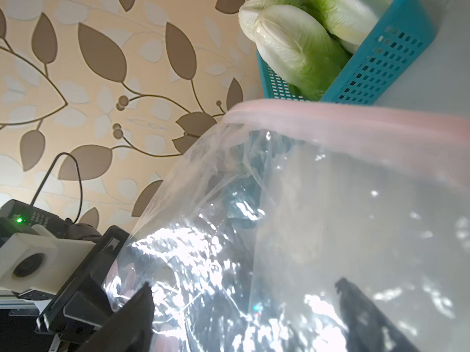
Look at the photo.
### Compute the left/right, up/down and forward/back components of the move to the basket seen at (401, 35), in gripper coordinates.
17.2 centimetres right, 9.6 centimetres up, 22.8 centimetres forward.

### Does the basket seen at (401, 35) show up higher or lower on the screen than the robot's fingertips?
Higher.

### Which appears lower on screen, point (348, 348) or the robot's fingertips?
Point (348, 348).

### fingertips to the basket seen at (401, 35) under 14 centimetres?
No.

